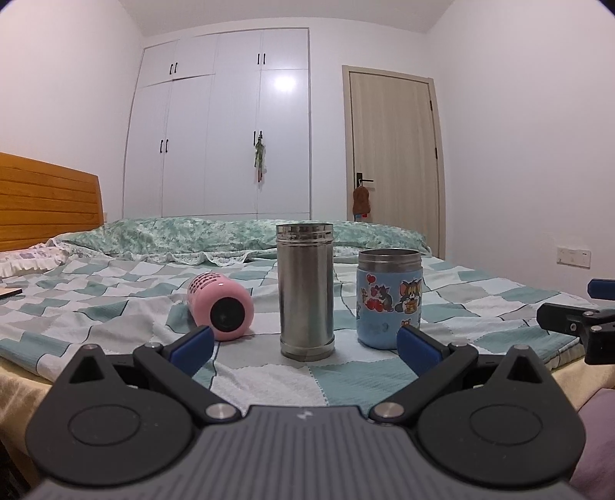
Input: For this image, determine the depth of the short blue cartoon cup near (389,298). Use feet. Roughly is fine. Leave out the unit.
Output: 1
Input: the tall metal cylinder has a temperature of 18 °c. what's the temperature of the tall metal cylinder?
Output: 18 °c
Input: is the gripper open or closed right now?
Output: the gripper is open.
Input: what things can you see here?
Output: i can see a pink cup on its side, a tall metal cylinder, a blue cartoon cup, a bed with a checked sheet, a green patterned quilt, a wooden headboard, a white wardrobe, a door and a black gripper with blue pads.
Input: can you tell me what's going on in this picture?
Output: a gripper is facing a bed in a white-walled bedroom, with a few cup-like containers standing or lying on the checked bedsheet.
